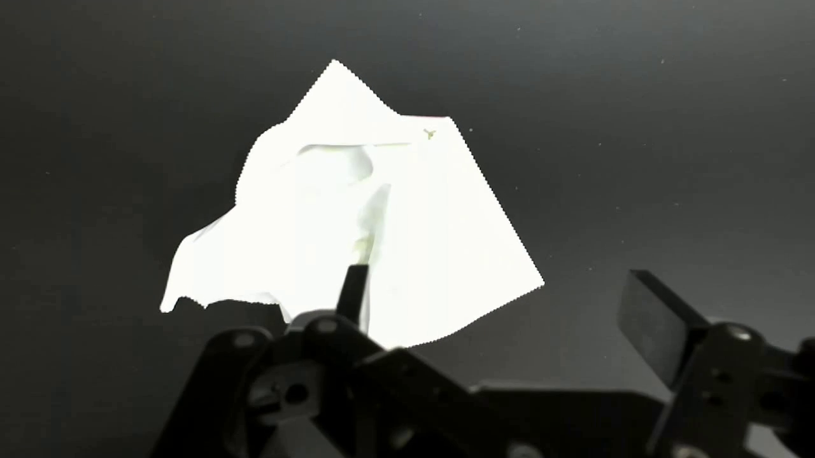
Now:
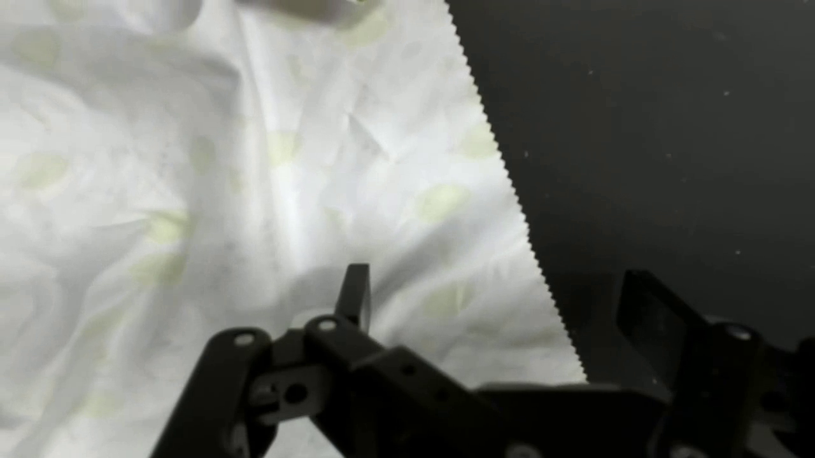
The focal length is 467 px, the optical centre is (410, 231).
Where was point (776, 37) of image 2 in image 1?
[618, 116]
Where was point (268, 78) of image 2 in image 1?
[400, 183]
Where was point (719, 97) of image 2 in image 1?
[597, 146]
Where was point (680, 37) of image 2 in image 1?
[575, 125]
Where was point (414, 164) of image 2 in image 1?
[468, 203]
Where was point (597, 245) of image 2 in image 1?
[554, 218]
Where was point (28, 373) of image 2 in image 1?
hidden
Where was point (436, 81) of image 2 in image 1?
[471, 167]
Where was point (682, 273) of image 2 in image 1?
[594, 222]
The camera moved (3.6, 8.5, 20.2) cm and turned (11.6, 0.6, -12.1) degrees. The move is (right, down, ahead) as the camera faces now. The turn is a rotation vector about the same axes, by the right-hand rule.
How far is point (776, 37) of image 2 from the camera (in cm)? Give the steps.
In image 1: (618, 116)
Lens distortion: small
Corrected for the turn = (618, 116) rotated by (-11.6, -0.6, 12.1) degrees = (617, 256)
Disparity in y = 256 − 37 = 219 px
Pixels from centre = 256 − 231 = 25 px
Depth = (focal length × move down − pixels from centre × move ahead) / disparity = (467 × 8.5 − 25 × 20.2) / 219 = (3969.5 − 505) / 219 = 3464.5 / 219 = 15.8 cm
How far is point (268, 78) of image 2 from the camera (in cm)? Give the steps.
In image 1: (400, 183)
Lens distortion: small
Corrected for the turn = (400, 183) rotated by (-11.6, -0.6, 12.1) degrees = (395, 276)
Disparity in y = 276 − 78 = 198 px
Pixels from centre = 276 − 231 = 45 px
Depth = (focal length × move down − pixels from centre × move ahead) / disparity = (467 × 8.5 − 45 × 20.2) / 198 = (3969.5 − 909) / 198 = 3060.5 / 198 = 15.5 cm
